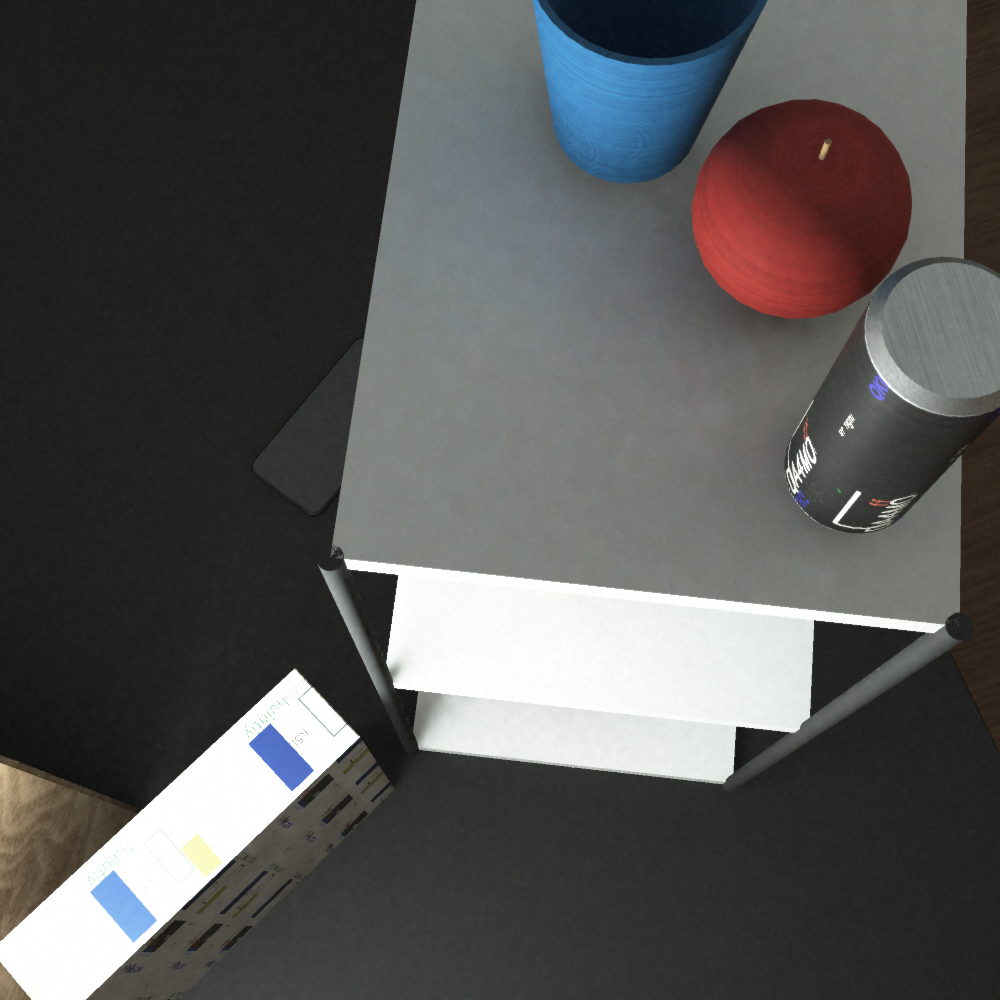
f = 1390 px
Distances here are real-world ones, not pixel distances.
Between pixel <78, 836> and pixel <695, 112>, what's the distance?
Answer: 63.8 centimeters
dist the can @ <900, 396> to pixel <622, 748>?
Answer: 66.5 centimeters
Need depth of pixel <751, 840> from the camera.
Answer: 104.1 centimeters
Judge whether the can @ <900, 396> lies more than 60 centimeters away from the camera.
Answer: no
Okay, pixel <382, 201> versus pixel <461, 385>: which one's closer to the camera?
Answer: pixel <461, 385>
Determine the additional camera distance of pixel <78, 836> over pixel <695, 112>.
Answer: 38.0 centimeters
